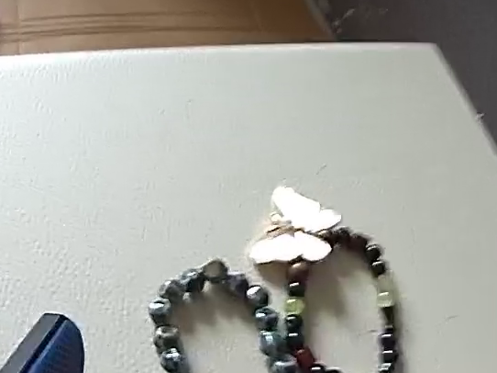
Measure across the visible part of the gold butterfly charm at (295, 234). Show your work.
Real size: about 2.9 cm
Endpoints: (267, 223), (330, 249)
Apparent size = sqrt((330 - 267)^2 + (249 - 223)^2) = 68 px
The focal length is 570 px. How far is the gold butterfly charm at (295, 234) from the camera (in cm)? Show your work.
Distance = focal length * real size / apparent size = 570 * 2.9 / 68 = 24.3 cm
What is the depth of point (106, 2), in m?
0.891
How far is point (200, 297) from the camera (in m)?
0.211
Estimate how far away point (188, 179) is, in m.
0.238
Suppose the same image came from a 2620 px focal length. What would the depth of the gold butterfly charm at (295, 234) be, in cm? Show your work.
Distance = focal length * real size / apparent size = 2620 * 2.9 / 68 = 111.7 cm
